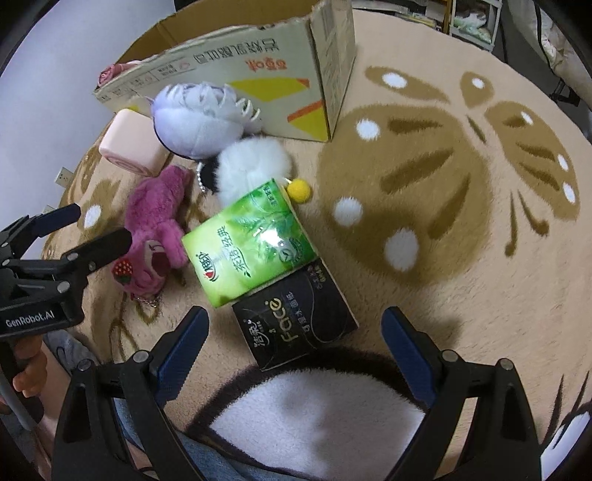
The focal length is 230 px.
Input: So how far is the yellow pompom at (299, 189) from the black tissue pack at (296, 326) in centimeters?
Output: approx. 8.5cm
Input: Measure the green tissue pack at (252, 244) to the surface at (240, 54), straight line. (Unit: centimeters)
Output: approx. 11.3cm
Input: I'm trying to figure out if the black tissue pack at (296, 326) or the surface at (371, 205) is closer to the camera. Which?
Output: the black tissue pack at (296, 326)
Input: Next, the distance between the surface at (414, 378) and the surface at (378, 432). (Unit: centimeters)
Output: approx. 8.7cm
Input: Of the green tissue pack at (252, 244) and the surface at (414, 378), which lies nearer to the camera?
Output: the surface at (414, 378)
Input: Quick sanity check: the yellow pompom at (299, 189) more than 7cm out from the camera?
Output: yes
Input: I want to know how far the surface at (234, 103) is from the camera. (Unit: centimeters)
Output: approx. 11.2cm
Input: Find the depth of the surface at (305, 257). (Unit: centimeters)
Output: approx. 12.7cm
